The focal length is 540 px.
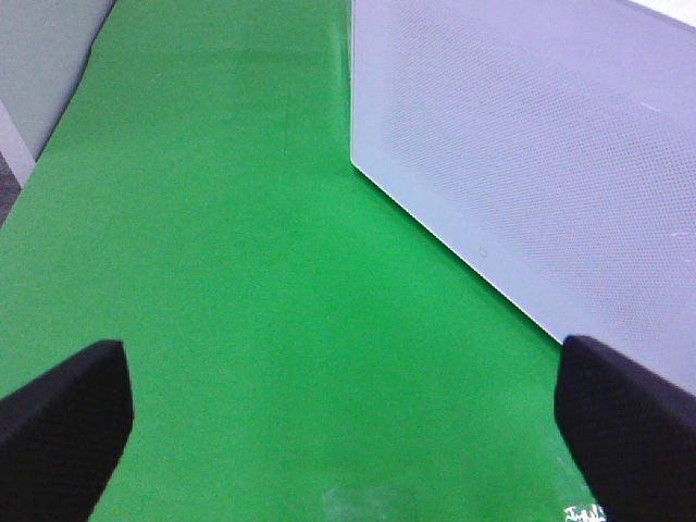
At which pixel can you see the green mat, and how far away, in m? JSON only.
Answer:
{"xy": [216, 272], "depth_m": 0.450}

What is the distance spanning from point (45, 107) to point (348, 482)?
547 millimetres

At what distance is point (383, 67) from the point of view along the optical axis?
0.431m

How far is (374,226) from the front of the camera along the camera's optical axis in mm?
480

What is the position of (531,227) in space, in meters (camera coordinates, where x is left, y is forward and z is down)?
(-0.126, 0.367, -0.006)

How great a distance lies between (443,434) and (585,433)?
0.851ft

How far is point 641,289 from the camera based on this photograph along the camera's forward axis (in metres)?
0.315

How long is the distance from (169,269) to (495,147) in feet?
0.920

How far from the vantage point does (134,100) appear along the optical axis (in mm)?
631

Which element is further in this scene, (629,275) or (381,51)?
(381,51)

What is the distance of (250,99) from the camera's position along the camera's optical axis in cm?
62.6

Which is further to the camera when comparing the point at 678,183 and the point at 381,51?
the point at 381,51

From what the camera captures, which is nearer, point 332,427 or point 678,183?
point 678,183

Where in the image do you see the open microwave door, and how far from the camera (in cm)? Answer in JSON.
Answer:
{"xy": [543, 163], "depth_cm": 33.6}

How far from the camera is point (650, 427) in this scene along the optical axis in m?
0.089

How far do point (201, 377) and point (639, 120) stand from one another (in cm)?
31.8

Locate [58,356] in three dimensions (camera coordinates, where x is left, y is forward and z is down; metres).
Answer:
(0.213, 0.401, 0.088)

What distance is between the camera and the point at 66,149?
572mm

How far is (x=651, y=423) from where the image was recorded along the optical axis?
3.49 inches
